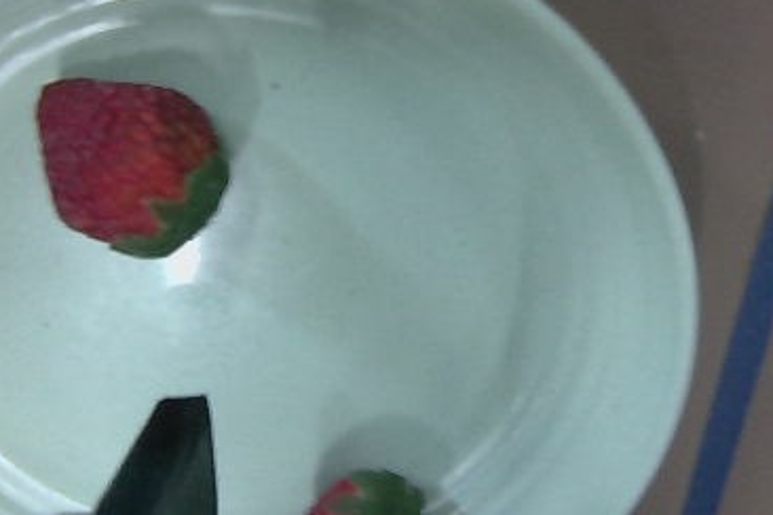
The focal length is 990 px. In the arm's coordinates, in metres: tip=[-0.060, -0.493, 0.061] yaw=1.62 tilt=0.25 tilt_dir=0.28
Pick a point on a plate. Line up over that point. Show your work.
Plate: at (436, 288)
Going straight down, the gripper lands at: (480, 238)
Gap right in the image ≈ -0.010 m
Gap up in the image ≈ -0.013 m
Image right, in the arm's axes = (cos(yaw), sin(yaw)) = (cos(1.62), sin(1.62)) = (-0.049, 0.999)
Image up, in the arm's axes = (-sin(yaw), cos(yaw)) = (-0.999, -0.049)
Move = gap right * image right + gap up * image up = -0.010 * (-0.049, 0.999) + (-0.013) * (-0.999, -0.049) = (0.013, -0.009) m
Goal = tip + move = (-0.060, -0.493) + (0.013, -0.009) = (-0.047, -0.502) m
Distance to move = sqrt(0.013^2 + (-0.009)^2) = 0.016 m
Already lined up (within 0.02 m)? 0.016 < 0.02, so yes
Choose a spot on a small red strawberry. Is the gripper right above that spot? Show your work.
Small red strawberry: at (136, 167)
Going straight down, the gripper lands at: (480, 238)
Gap right in the image ≈ -0.064 m
Gap up in the image ≈ 0.029 m
Image right, in the arm's axes = (cos(yaw), sin(yaw)) = (cos(1.62), sin(1.62)) = (-0.049, 0.999)
Image up, in the arm's axes = (-sin(yaw), cos(yaw)) = (-0.999, -0.049)
Move = gap right * image right + gap up * image up = -0.064 * (-0.049, 0.999) + 0.029 * (-0.999, -0.049) = (-0.026, -0.065) m
Goal = tip + move = (-0.060, -0.493) + (-0.026, -0.065) = (-0.086, -0.558) m
Distance to move = sqrt((-0.026)^2 + (-0.065)^2) = 0.070 m
Lined up (within 0.02 m)? 0.070 >= 0.02, so no
